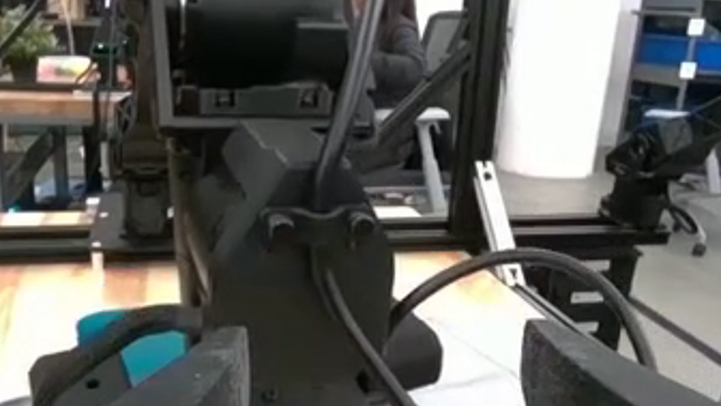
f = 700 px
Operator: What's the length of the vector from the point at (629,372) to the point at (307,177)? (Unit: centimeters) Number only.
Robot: 13.7
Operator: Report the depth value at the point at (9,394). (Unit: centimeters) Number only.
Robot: 46.4
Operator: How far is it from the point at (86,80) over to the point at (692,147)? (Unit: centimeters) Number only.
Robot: 176.0
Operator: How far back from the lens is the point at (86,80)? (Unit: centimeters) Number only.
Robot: 207.5
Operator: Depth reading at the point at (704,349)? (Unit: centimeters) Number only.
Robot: 258.4
